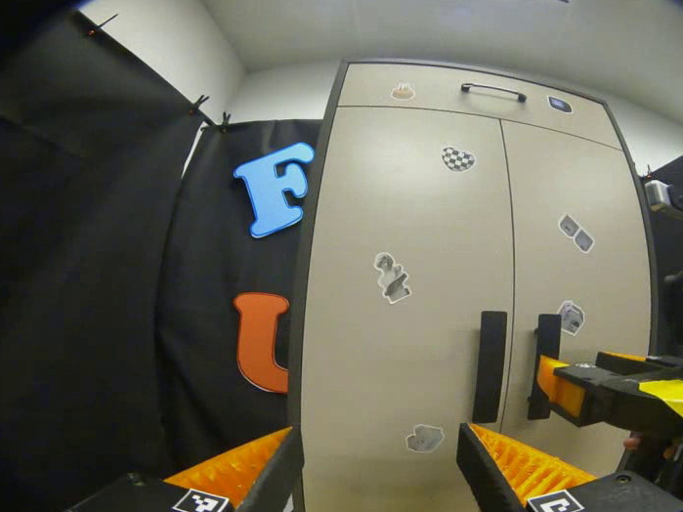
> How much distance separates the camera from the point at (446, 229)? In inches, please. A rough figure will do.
~14 inches
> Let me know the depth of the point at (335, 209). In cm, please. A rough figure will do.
~37 centimetres
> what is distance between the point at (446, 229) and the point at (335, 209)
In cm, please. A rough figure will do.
~13 centimetres
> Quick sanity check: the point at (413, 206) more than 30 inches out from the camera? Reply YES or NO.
NO
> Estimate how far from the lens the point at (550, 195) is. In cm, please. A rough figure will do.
~34 centimetres
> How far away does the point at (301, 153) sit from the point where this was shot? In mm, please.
~877 millimetres
